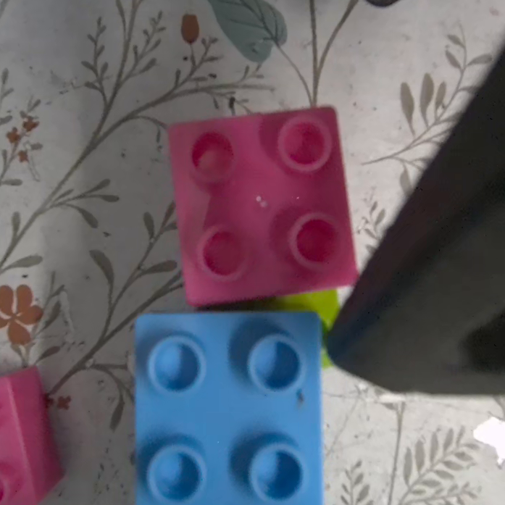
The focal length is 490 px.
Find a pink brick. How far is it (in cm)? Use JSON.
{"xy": [261, 206], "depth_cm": 8.7}
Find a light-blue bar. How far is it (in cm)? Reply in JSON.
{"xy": [226, 471], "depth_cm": 8.1}
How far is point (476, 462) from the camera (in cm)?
14.5
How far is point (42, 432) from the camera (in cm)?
13.4
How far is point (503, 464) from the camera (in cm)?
14.5
